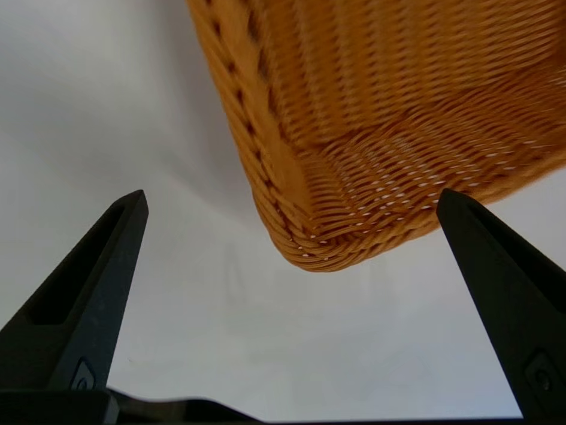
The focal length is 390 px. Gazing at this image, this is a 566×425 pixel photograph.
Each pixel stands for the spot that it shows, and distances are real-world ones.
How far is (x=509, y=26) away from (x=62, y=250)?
338 millimetres

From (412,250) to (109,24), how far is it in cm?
27.7

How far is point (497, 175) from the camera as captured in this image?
22.7 centimetres

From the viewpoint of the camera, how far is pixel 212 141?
0.810 ft

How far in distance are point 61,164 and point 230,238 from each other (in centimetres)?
11.6

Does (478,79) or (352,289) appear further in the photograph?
(352,289)

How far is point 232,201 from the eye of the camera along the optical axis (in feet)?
0.87

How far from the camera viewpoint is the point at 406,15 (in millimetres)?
251

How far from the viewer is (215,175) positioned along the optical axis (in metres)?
0.26

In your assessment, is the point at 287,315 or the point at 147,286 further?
the point at 287,315

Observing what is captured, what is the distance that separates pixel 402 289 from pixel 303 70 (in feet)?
0.69

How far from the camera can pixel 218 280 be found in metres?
0.28

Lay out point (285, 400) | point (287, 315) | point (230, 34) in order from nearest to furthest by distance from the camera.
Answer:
point (230, 34) → point (287, 315) → point (285, 400)

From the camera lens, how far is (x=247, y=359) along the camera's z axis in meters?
0.32

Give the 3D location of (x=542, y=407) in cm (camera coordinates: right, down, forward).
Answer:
(5.3, 4.0, 7.9)

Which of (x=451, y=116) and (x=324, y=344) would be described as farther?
(x=324, y=344)

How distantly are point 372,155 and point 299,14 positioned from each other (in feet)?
0.32

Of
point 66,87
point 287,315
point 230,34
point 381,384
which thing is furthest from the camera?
point 381,384

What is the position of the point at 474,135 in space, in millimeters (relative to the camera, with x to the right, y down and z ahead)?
(123, -49, 253)

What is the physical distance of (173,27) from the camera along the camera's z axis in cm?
21.9

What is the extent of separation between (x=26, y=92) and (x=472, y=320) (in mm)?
418

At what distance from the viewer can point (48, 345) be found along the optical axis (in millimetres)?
66

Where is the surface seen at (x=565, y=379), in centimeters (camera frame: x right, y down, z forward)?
(5.2, 3.1, 7.2)
